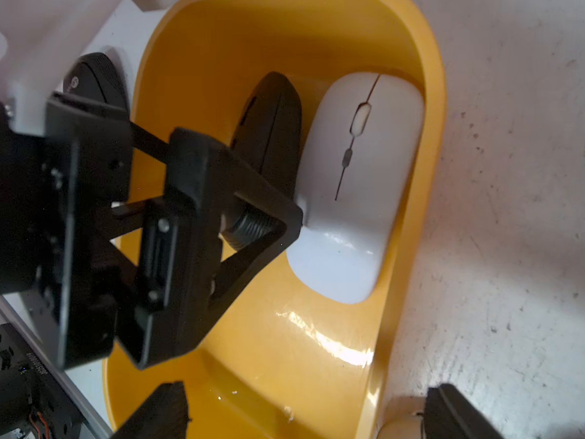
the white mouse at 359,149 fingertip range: 4.2 inches
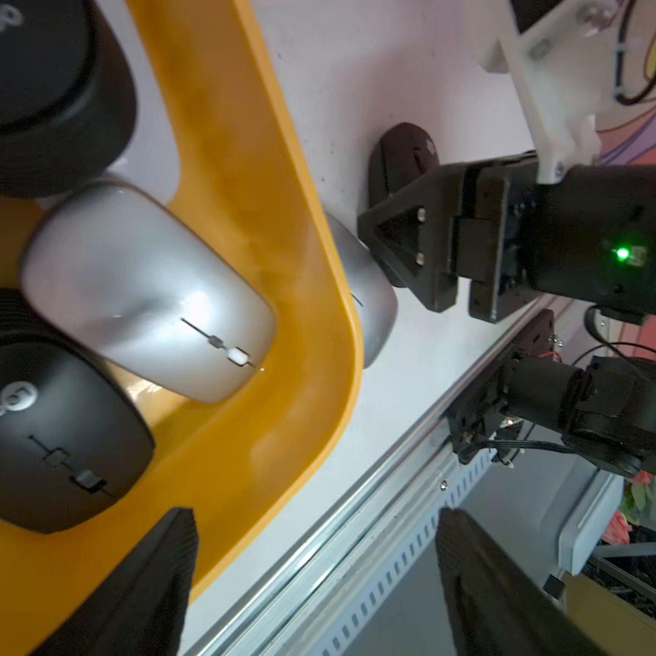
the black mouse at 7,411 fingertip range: 4.2 inches
